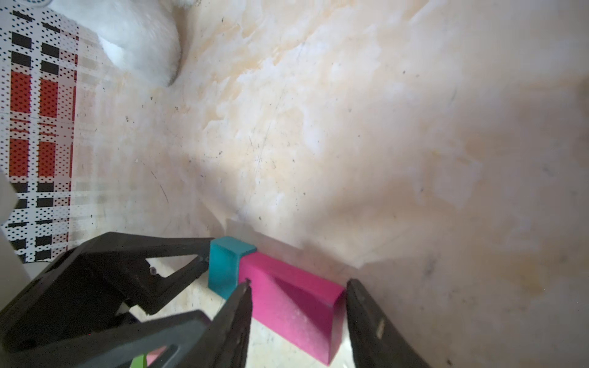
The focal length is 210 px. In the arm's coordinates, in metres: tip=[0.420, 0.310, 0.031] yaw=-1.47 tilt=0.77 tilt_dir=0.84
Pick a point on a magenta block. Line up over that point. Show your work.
Magenta block: pixel (287, 296)
Spot straight below the gripper: (299, 297)
Error right in the image ≈ -0.007 m
Error up in the image ≈ -0.001 m
Image right, in the arm's axes = (cos(yaw), sin(yaw)) = (cos(-1.47), sin(-1.47)) = (0.101, -0.995)
Image up, in the arm's axes = (-sin(yaw), cos(yaw)) = (0.995, 0.101)
Move = error right × image right + error up × image up = -0.007 × (0.101, -0.995) + (-0.001) × (0.995, 0.101) = (-0.002, 0.007) m
Target = tip + move = (0.420, 0.310) + (-0.002, 0.007) = (0.418, 0.317) m
Length of the move = √((-0.002)² + 0.007²) = 0.007 m
Lined up before the move (within 0.02 m)? 0.007 < 0.02, so yes
